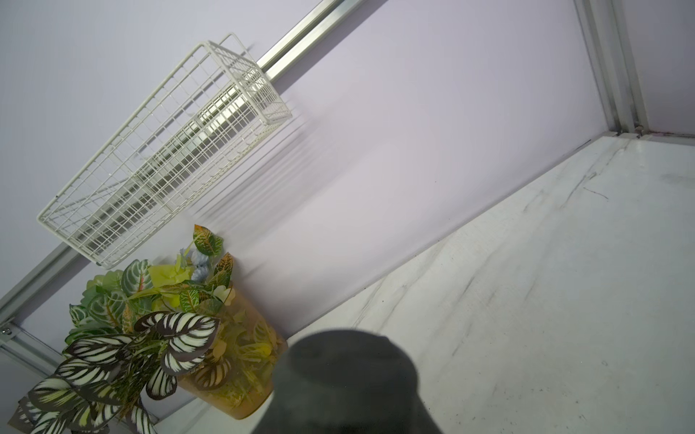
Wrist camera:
[request] Pixel [513, 394] or pixel [249, 310]: which one is farther away from the camera?
[reply] pixel [249, 310]
[request] Report the depth value at pixel [514, 165].
[reply] 445 millimetres
[request] Give me the range from the camera to pixel [418, 250].
[reply] 494 millimetres
[request] What distance is pixel [278, 182] from the camera at?
[reply] 440 millimetres
[request] Order pixel [100, 382] and pixel [192, 400] by distance to the camera: which is closest?
[reply] pixel [100, 382]
[request] Kindly provide the distance between pixel [278, 182] and pixel [249, 310].
[reply] 233 millimetres
[request] Pixel [100, 382] to pixel [514, 165], how far?
[reply] 665 millimetres
